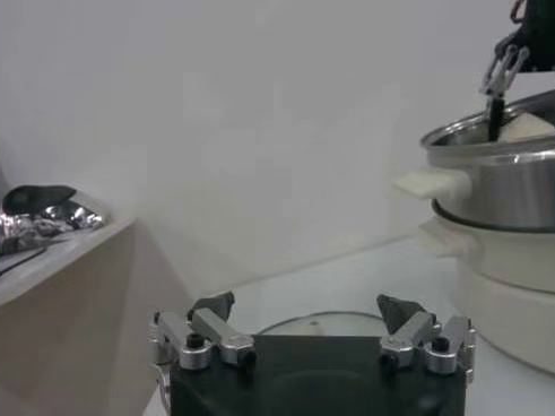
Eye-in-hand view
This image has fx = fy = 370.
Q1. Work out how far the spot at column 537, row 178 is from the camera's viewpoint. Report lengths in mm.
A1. The spot at column 537, row 178 sits about 255 mm away.

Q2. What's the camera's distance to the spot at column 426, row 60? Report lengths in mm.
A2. 643 mm from the camera.

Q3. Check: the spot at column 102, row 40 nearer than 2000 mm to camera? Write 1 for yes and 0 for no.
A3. 1

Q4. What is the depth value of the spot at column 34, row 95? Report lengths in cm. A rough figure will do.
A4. Estimated at 70 cm.

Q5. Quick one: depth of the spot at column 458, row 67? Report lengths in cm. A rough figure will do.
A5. Somewhere near 64 cm.

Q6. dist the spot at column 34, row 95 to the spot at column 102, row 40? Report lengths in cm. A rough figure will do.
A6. They're about 17 cm apart.

